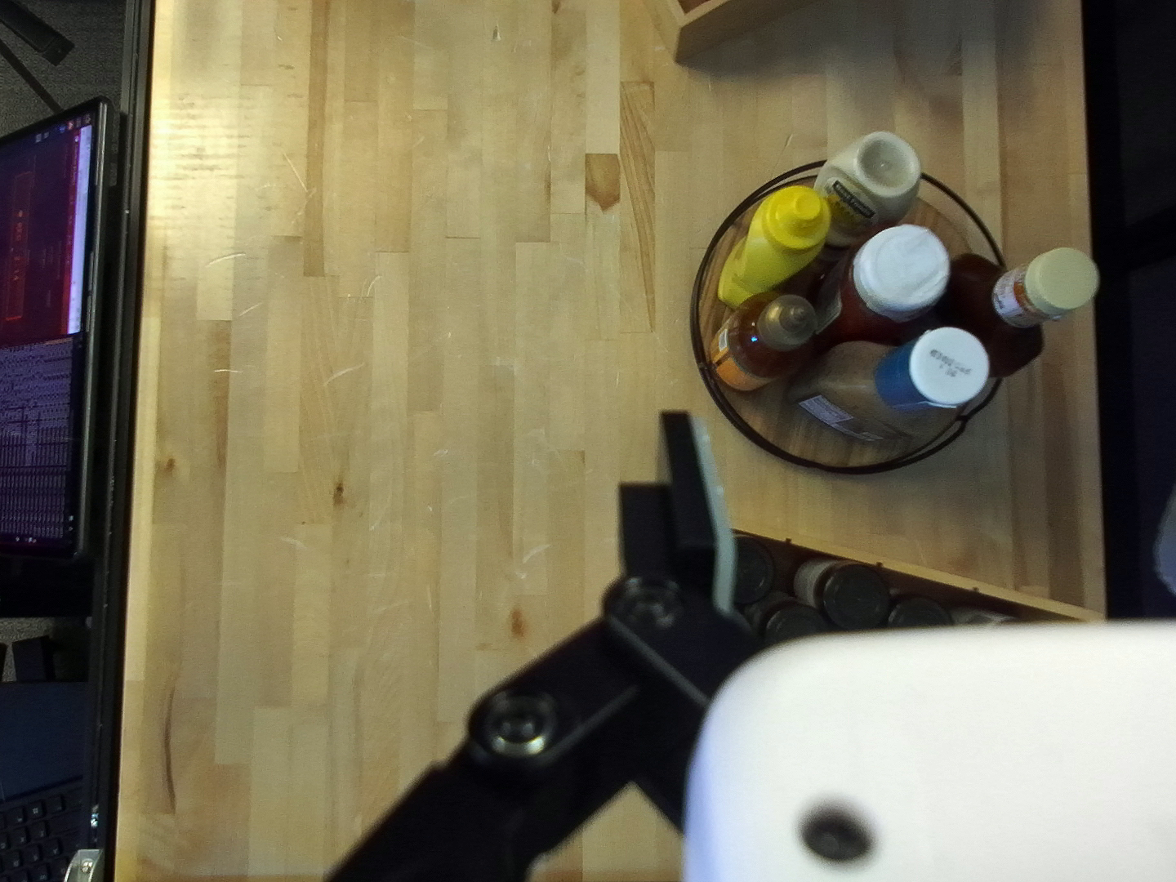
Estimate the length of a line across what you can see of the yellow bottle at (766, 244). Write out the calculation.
Actual size ≈ 4.2 cm
Opposite edges: (747, 233), (802, 266)
Apparent size = √((802 - 747)² + (266 - 233)²) = 64 px
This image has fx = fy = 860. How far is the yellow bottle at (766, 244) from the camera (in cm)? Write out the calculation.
Depth = focal length · actual size / apparent size = 860 · 4.2 / 64 = 56.4 cm
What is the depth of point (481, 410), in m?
0.681
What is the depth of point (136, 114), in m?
0.695
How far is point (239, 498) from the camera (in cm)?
67.4
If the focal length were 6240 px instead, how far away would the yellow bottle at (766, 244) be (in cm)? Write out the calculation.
Depth = focal length · actual size / apparent size = 6240 · 4.2 / 64 = 409.5 cm
